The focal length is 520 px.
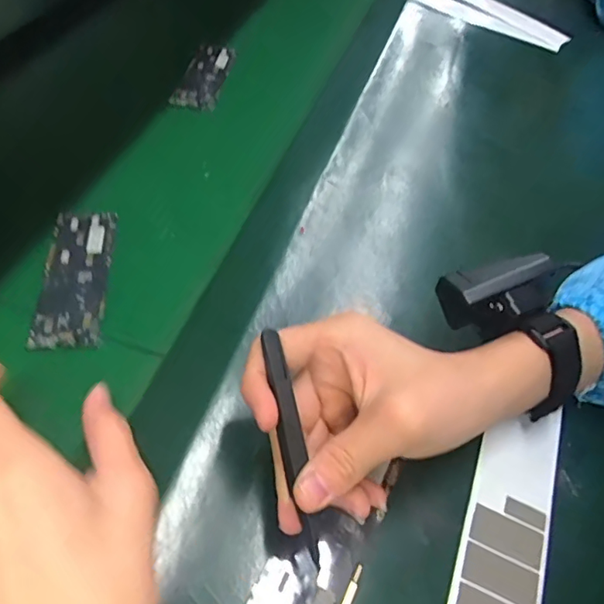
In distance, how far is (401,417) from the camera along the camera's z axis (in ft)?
0.766

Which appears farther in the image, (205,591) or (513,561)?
(513,561)

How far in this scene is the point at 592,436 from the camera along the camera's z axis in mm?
329

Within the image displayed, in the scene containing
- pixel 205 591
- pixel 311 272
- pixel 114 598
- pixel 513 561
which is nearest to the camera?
pixel 114 598

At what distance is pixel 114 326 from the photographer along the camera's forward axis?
2.912ft

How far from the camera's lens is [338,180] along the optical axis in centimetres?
45.3

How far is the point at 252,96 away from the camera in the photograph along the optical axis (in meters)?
0.794

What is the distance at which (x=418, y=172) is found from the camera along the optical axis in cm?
48.5

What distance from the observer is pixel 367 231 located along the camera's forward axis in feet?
1.398

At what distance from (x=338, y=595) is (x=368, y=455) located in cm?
7.8

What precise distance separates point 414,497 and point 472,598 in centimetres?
5.5

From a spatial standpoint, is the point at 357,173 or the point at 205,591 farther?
the point at 357,173

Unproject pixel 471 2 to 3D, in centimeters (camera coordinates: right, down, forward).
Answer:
(22.9, -40.4, 69.9)

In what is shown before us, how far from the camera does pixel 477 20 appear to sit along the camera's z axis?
27.23 inches

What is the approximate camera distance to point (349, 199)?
0.441 m

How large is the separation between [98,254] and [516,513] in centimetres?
32.8

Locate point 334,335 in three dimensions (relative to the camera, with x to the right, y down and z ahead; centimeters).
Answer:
(1.6, 1.7, 26.1)

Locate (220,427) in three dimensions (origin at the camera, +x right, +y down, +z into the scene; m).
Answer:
(-0.048, 0.073, 0.301)

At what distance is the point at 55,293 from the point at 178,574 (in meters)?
0.205

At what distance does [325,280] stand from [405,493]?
161mm

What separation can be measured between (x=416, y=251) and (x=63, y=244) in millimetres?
274

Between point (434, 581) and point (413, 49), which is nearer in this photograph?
point (434, 581)

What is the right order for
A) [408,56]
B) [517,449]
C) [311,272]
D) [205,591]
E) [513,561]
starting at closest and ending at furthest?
[205,591]
[513,561]
[517,449]
[311,272]
[408,56]
